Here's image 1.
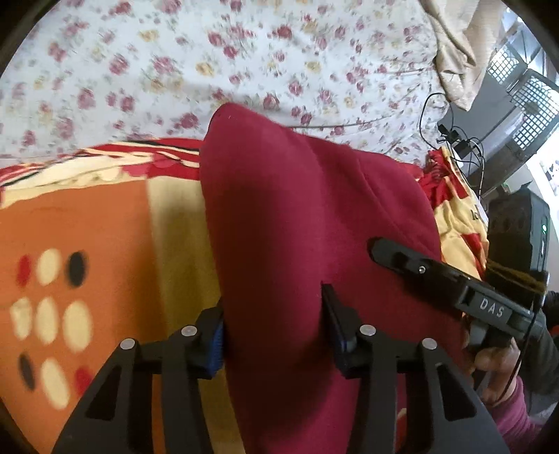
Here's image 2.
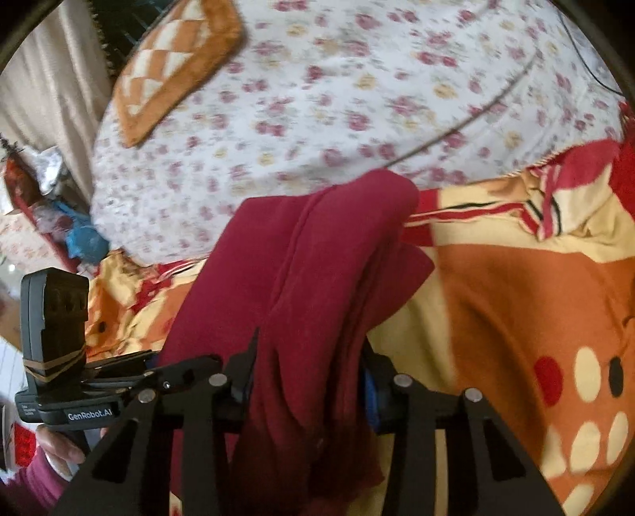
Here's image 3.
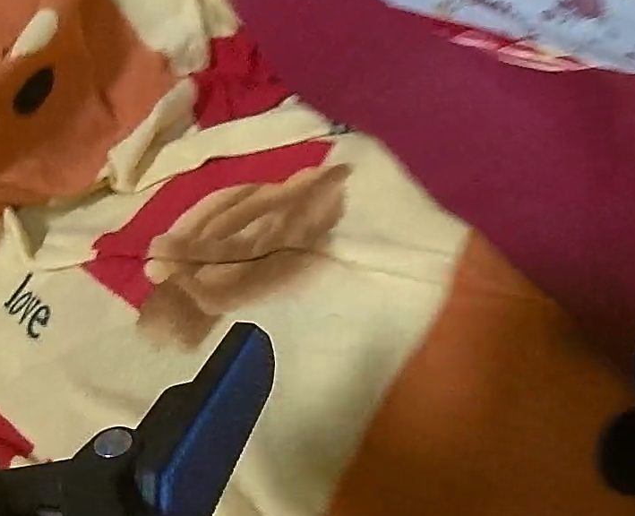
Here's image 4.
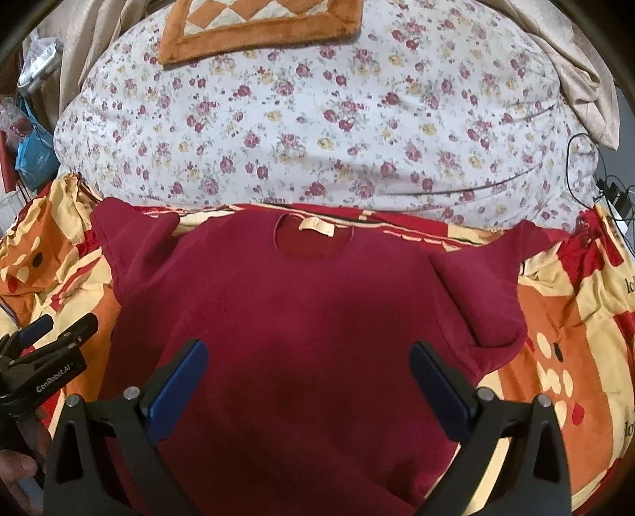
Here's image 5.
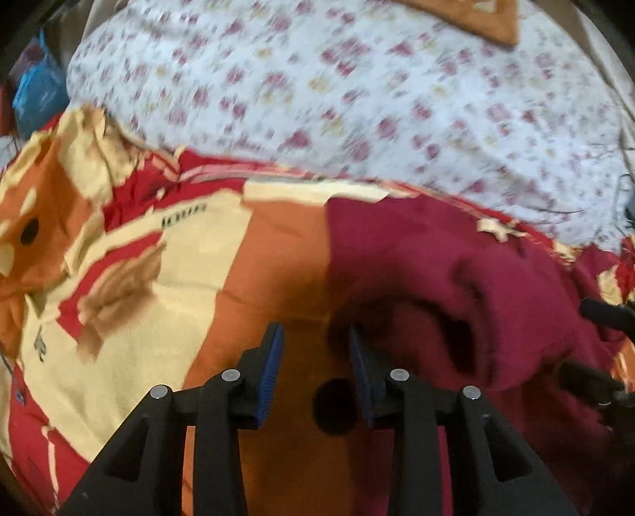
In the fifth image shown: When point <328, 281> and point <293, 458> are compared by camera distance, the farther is point <328, 281>.
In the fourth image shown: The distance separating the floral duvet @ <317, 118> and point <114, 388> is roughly 0.45 m.
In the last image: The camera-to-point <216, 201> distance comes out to 0.24 m.
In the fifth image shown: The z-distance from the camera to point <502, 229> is 0.27 m.
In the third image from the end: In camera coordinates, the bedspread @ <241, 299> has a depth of 0.22 m.
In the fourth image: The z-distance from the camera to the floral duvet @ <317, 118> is 0.34 m.
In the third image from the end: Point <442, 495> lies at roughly 0.16 m from the camera.
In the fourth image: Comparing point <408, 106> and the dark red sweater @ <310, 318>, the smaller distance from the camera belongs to the dark red sweater @ <310, 318>.
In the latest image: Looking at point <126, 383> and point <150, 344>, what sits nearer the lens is point <126, 383>.
